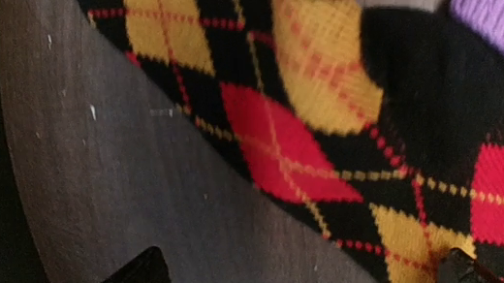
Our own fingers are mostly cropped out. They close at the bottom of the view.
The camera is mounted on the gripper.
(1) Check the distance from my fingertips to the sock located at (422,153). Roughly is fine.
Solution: ~0.05 meters.
